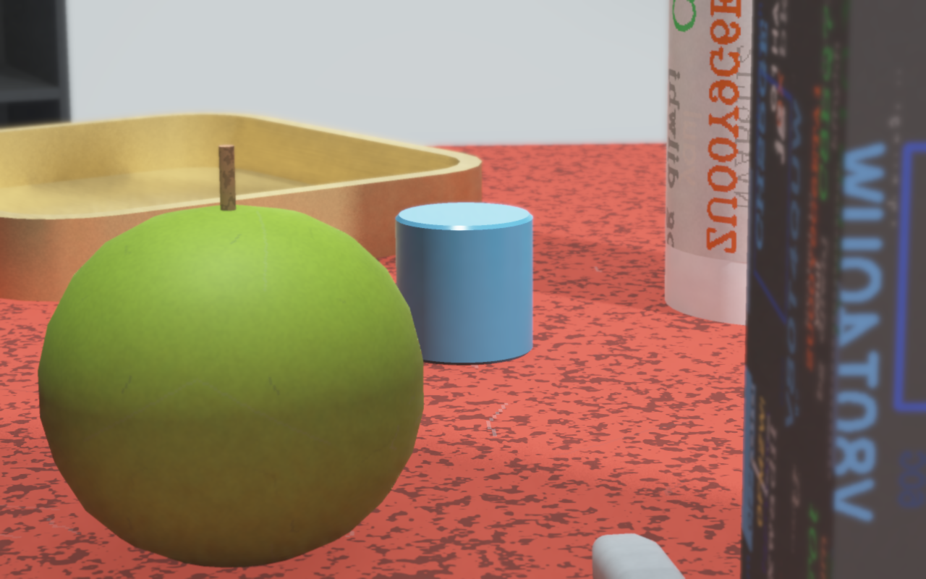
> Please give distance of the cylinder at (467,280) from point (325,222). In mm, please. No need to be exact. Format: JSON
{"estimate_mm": 117}
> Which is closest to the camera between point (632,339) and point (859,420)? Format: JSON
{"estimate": "point (859,420)"}
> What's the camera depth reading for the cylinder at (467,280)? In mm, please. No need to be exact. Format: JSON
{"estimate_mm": 477}
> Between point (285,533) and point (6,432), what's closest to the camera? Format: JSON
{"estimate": "point (285,533)"}
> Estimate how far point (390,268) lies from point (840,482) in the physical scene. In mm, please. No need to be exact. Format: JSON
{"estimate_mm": 379}
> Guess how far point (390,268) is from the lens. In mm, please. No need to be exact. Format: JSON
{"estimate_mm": 585}
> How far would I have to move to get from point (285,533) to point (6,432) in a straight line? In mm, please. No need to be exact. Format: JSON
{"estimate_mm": 114}
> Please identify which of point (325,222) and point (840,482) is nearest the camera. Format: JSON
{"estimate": "point (840,482)"}
